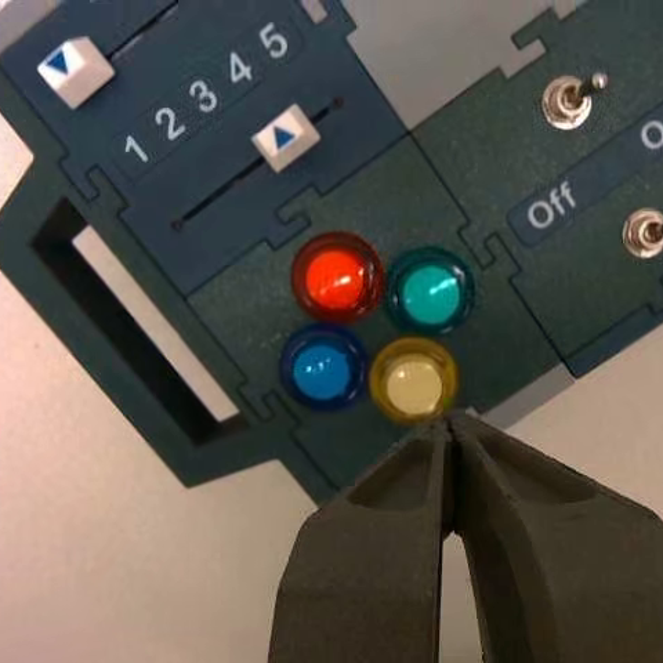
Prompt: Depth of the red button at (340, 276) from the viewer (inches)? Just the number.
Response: 8.0

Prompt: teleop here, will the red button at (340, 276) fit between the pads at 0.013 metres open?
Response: no

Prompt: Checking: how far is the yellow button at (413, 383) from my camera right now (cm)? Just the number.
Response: 21.2

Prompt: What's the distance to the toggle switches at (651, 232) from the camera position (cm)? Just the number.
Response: 20.6

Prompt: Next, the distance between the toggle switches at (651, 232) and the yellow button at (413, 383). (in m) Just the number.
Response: 0.098

